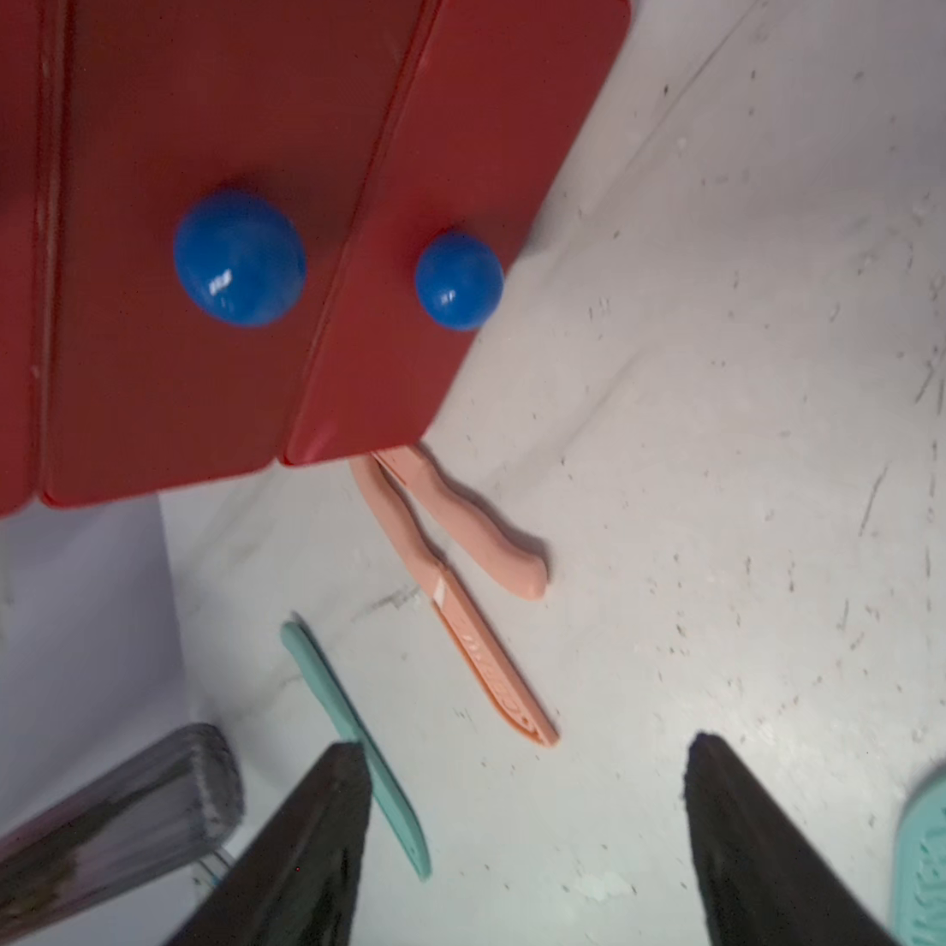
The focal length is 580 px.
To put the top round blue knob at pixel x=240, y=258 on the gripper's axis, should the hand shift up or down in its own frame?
up
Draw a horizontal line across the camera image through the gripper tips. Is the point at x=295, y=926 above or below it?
below
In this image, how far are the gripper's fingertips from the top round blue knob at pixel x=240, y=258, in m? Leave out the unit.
0.127
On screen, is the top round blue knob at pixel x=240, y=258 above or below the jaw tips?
above
